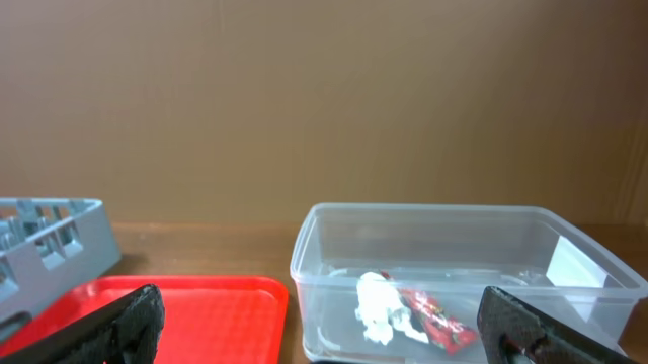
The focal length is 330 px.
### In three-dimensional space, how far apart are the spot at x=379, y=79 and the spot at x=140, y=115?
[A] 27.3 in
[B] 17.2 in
[B]

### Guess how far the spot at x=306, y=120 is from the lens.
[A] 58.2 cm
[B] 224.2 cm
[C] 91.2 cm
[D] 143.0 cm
[A]

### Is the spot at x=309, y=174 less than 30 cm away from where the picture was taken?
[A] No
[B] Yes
[A]

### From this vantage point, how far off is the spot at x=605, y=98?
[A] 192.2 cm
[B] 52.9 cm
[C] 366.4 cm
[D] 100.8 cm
[B]

